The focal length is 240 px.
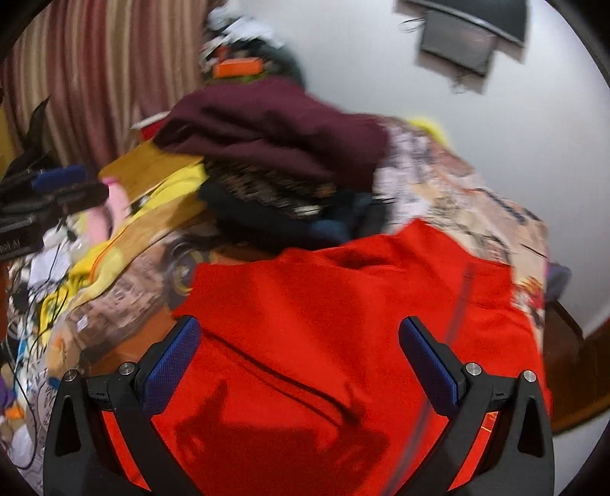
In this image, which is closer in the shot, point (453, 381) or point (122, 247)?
point (453, 381)

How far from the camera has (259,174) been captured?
0.282 meters

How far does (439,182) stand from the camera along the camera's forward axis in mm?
509

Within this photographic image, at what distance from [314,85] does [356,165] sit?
1.507m

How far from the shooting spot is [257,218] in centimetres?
31.3

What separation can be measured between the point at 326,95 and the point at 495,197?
128.4 centimetres

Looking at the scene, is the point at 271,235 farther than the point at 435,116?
No

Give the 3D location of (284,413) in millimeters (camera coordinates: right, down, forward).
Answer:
(-11, 139, 169)

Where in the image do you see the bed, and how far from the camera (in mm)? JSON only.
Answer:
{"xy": [476, 198], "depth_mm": 483}

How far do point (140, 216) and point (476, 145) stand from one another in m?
1.513

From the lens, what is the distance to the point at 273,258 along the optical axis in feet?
1.207

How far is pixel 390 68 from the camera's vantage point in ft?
3.145

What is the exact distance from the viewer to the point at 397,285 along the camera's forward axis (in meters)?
0.263

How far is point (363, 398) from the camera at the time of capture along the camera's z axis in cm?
17.3

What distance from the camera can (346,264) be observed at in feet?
0.945

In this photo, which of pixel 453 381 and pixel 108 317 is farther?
pixel 108 317

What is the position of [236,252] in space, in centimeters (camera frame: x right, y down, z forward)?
(-9.7, -0.1, 36.7)

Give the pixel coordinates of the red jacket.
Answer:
[343, 305]

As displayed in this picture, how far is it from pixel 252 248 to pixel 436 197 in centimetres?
42.4
